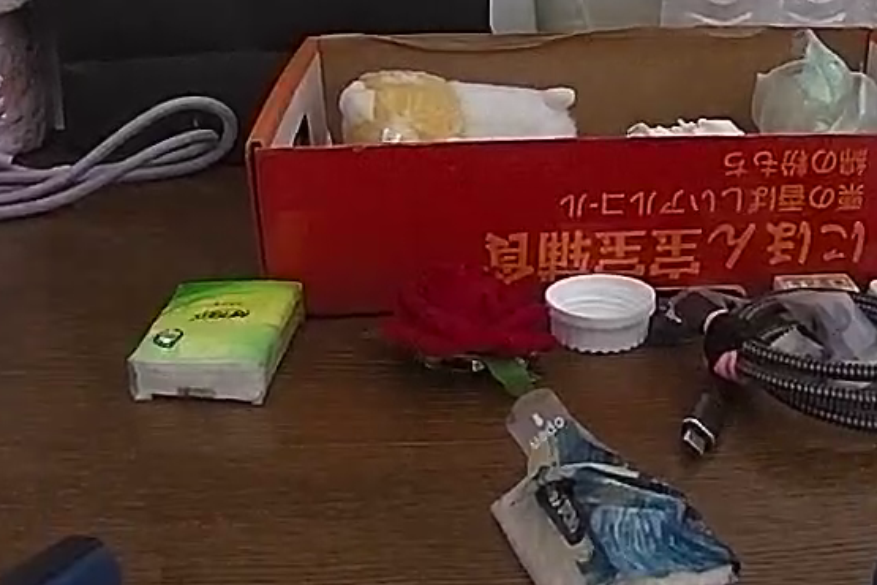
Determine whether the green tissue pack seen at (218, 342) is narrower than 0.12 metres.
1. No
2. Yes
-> 2
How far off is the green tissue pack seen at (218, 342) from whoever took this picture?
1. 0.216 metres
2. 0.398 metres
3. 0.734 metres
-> 2
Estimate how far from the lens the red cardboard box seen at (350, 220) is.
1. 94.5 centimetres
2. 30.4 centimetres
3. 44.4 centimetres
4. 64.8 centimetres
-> 3
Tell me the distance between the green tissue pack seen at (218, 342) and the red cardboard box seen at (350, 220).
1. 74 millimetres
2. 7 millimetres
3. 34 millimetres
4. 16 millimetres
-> 1
